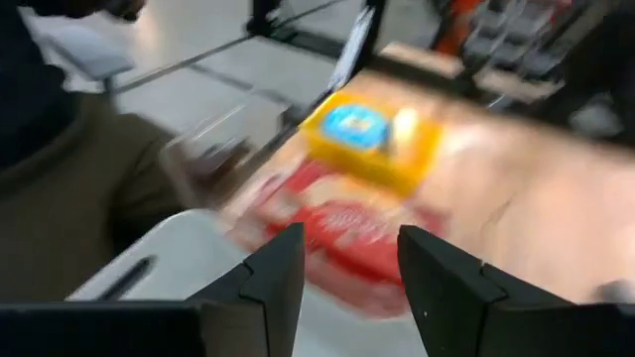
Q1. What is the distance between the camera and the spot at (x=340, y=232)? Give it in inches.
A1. Approx. 10.8 inches.

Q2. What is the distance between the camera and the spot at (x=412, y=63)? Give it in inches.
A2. Approx. 25.1 inches.

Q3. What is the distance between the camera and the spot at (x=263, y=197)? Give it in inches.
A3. Approx. 11.6 inches.

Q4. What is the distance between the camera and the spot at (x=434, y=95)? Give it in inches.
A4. Approx. 23.1 inches.

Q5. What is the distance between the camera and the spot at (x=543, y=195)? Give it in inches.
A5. Approx. 16.4 inches.

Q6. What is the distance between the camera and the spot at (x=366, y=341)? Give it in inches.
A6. Approx. 8.7 inches.

